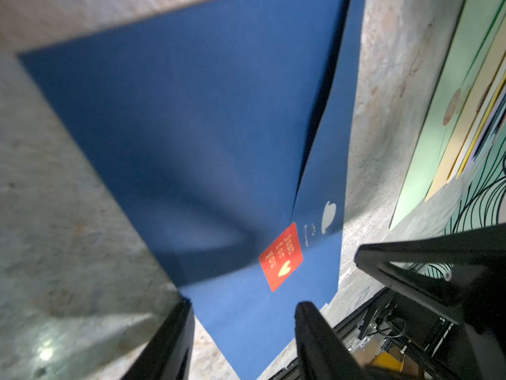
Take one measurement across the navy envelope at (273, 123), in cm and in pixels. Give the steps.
True size ≈ 11.1 cm
Edges: (130, 222), (357, 66)
Size in pixels = √((357 − 130)² + (222 − 66)²) = 275 px
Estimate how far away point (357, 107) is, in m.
0.116
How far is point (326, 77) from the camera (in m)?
0.093
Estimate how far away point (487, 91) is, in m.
0.249
